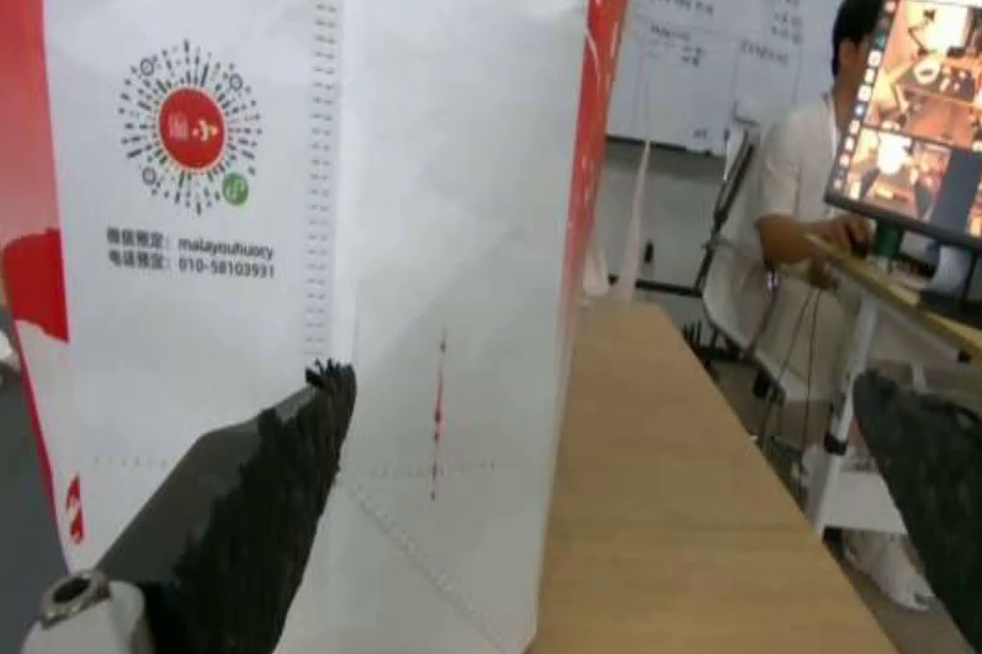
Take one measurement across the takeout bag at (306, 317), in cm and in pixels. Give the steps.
True span ≈ 22.9 cm
Edge pixels: (14, 317), (572, 317)
Span in pixels = 572 - 14 = 558 px
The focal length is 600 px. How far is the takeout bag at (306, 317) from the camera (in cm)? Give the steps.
Depth = focal length * true span / span in pixels = 600 * 22.9 / 558 = 24.6 cm
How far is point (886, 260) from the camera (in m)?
1.372
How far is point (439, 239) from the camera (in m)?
0.250
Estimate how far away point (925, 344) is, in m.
1.229
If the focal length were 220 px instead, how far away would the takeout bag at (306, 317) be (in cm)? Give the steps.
Depth = focal length * true span / span in pixels = 220 * 22.9 / 558 = 9.0 cm
